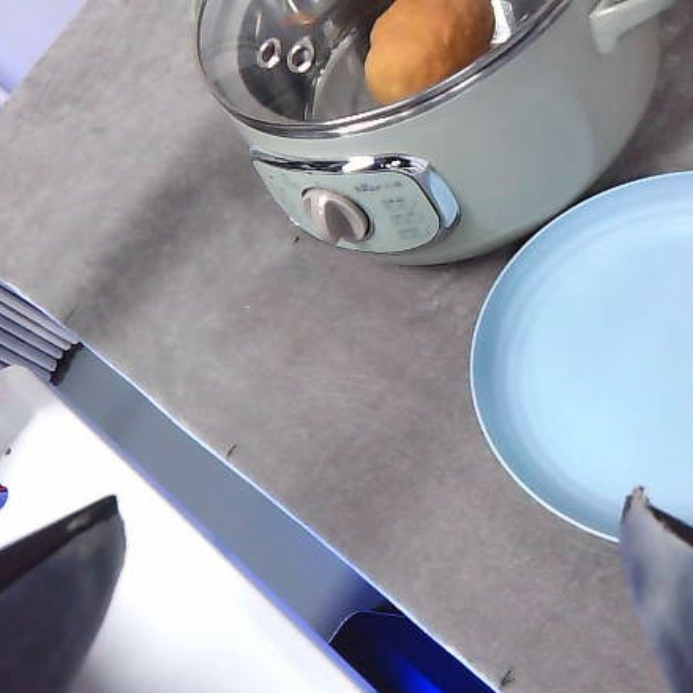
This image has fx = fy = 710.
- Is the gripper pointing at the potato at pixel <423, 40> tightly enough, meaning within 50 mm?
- no
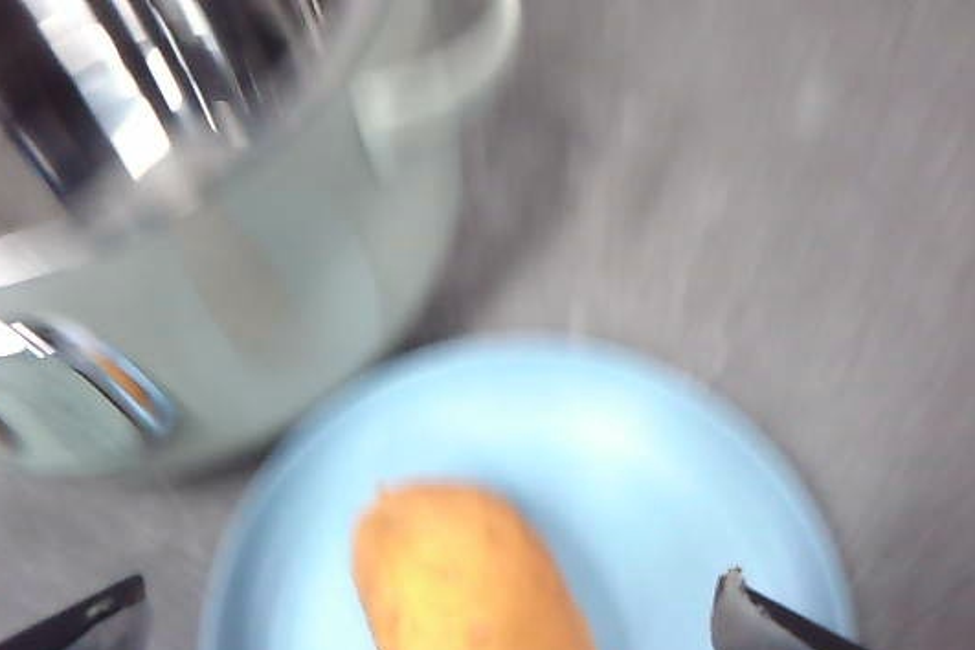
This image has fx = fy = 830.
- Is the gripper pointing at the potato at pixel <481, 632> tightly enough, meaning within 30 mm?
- no
